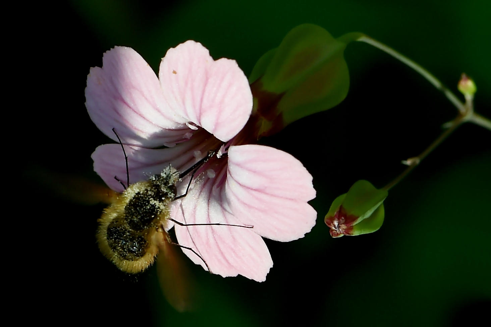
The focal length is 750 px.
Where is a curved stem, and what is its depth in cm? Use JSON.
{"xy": [417, 69], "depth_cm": 6.1}
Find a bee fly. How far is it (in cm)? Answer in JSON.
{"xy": [142, 219], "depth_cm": 5.5}
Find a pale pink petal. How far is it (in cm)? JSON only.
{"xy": [148, 159], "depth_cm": 5.8}
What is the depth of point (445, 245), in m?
0.070
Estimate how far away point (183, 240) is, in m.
0.057
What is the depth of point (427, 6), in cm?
6.9
